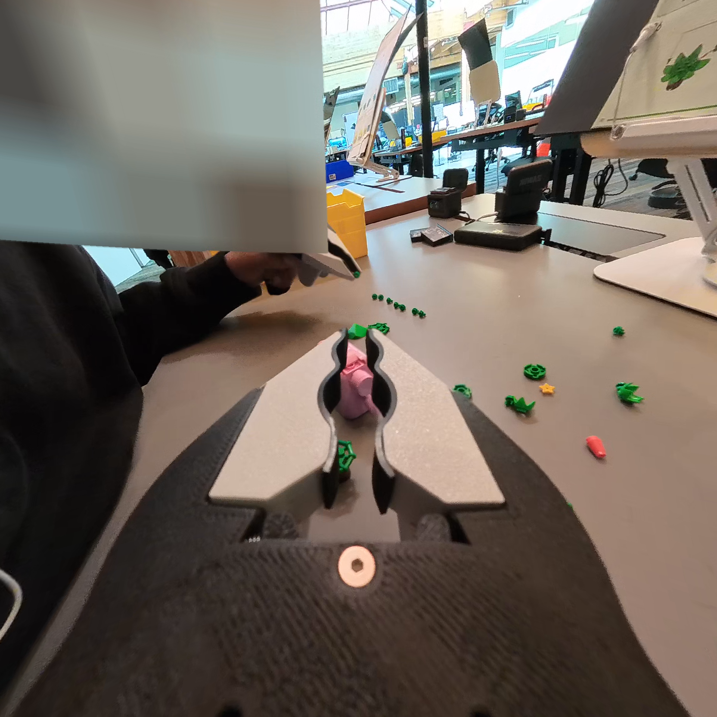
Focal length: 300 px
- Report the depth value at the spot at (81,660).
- 0.043 meters.
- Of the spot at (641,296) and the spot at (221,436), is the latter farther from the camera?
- No.
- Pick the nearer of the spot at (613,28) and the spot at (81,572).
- The spot at (81,572).
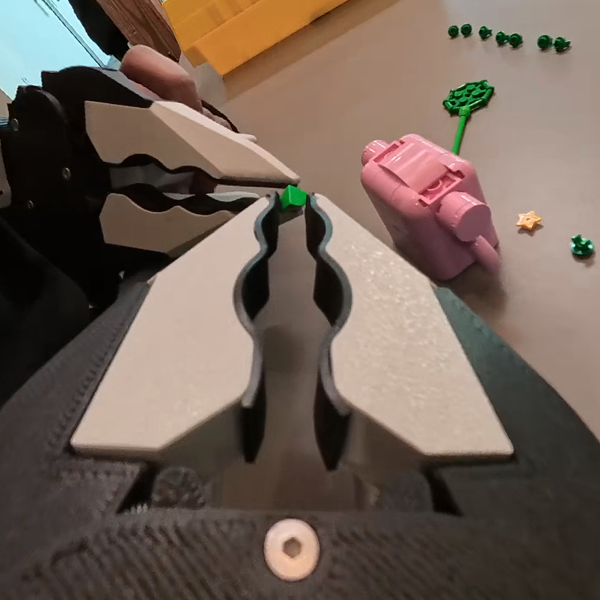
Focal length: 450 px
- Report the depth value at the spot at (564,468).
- 0.066 meters.
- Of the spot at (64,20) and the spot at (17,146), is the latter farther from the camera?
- No.
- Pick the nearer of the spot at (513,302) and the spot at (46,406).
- The spot at (46,406).
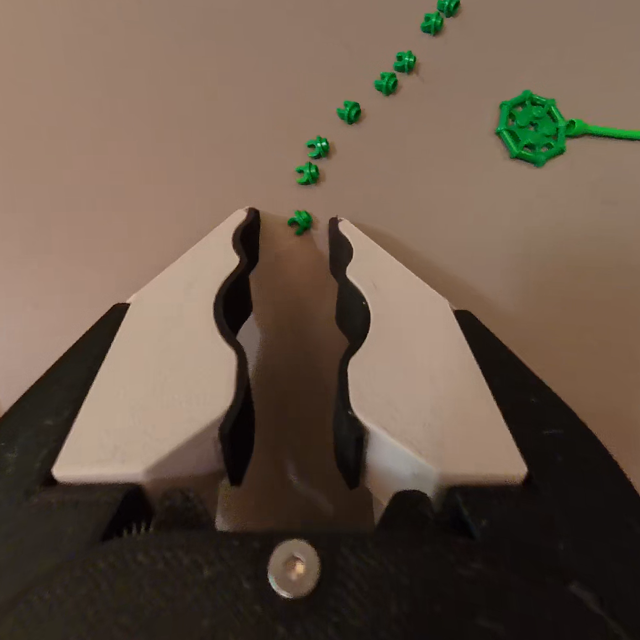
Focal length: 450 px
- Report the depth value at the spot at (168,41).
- 0.145 meters.
